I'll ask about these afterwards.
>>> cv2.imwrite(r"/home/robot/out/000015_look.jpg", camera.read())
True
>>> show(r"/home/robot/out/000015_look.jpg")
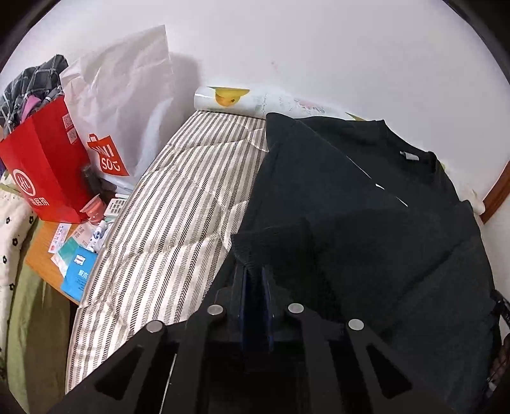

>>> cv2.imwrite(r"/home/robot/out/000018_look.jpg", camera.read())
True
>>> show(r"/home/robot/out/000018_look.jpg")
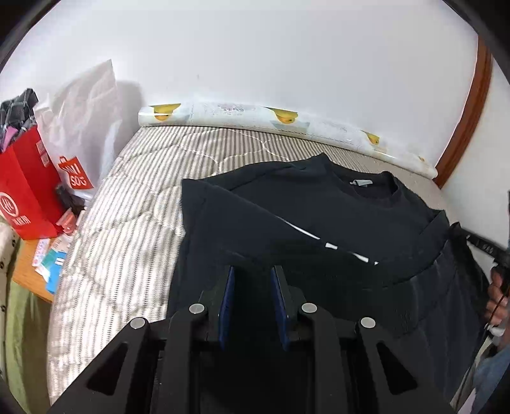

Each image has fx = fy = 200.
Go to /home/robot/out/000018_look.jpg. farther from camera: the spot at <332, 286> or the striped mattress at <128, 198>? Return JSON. {"result": "striped mattress at <128, 198>"}
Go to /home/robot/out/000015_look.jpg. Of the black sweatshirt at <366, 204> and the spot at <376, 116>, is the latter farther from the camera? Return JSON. {"result": true}
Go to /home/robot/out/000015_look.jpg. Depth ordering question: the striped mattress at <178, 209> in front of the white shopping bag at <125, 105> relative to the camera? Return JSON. {"result": true}
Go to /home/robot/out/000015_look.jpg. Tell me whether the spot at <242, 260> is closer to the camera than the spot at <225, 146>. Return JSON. {"result": true}
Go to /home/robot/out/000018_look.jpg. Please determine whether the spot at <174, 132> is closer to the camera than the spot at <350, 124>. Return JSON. {"result": true}
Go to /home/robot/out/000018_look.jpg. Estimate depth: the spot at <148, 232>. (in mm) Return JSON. {"result_mm": 187}
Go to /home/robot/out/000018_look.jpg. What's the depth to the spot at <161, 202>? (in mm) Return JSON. {"result_mm": 217}
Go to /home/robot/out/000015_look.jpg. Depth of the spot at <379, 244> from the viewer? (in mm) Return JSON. {"result_mm": 140}
